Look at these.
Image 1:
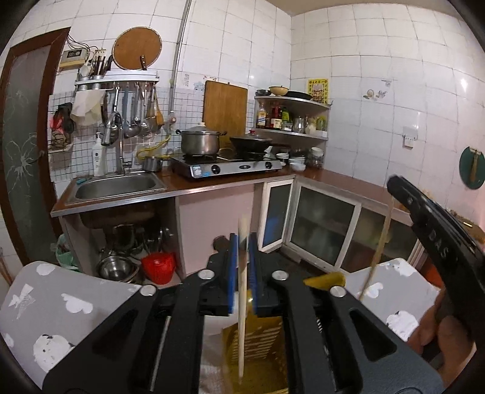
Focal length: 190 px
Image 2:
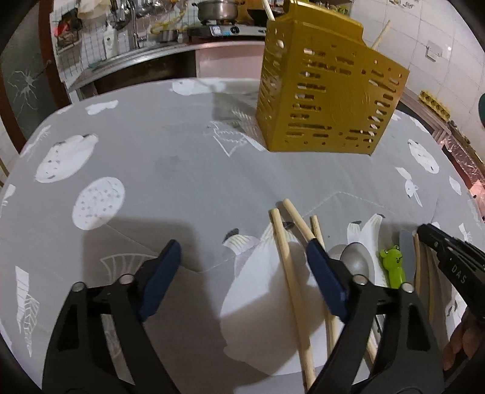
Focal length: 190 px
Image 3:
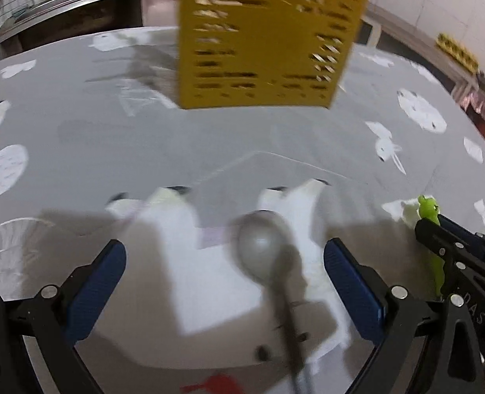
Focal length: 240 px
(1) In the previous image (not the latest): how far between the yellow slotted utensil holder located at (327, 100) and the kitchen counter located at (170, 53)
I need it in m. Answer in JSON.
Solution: {"answer_m": 0.820}
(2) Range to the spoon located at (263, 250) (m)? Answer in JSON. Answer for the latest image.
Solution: {"answer_m": 0.129}
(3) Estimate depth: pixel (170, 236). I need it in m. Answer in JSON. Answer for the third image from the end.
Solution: {"answer_m": 1.042}
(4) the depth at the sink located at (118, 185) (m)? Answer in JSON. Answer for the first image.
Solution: {"answer_m": 0.854}
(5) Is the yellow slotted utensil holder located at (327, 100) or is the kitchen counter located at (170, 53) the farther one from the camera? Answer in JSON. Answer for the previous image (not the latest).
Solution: {"answer": "kitchen counter"}
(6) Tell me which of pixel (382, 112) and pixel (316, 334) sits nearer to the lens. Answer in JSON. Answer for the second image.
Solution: {"answer": "pixel (316, 334)"}
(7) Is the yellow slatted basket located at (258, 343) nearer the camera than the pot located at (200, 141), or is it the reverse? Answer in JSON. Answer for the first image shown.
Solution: {"answer": "yellow slatted basket"}
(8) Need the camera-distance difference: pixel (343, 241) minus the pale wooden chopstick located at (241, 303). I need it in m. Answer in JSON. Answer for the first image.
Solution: {"answer_m": 1.055}
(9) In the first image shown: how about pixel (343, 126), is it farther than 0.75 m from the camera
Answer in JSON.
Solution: {"answer": true}
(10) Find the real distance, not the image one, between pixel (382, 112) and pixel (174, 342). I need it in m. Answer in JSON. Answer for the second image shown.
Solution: {"answer_m": 0.283}
